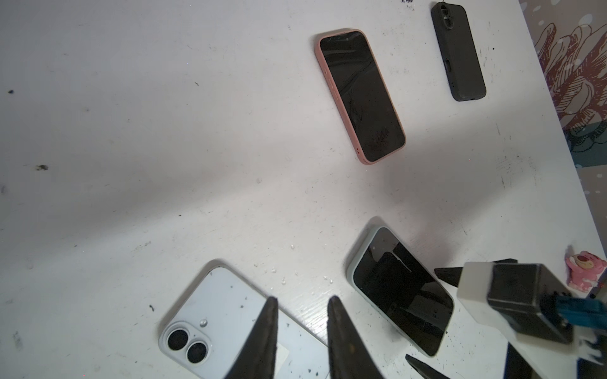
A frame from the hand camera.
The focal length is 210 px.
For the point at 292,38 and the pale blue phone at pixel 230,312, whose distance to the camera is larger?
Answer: The point at 292,38.
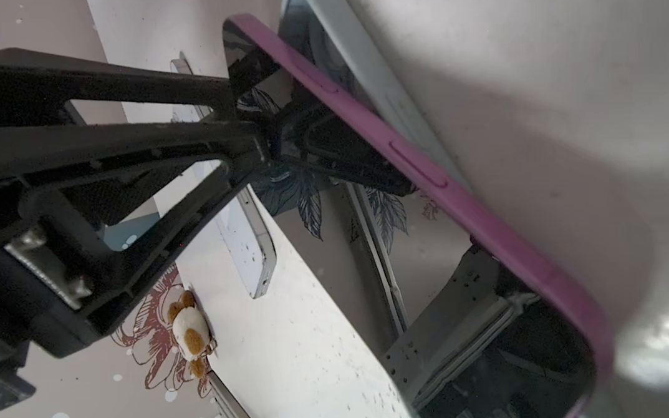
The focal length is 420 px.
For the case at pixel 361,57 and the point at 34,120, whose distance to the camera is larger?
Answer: The point at 34,120.
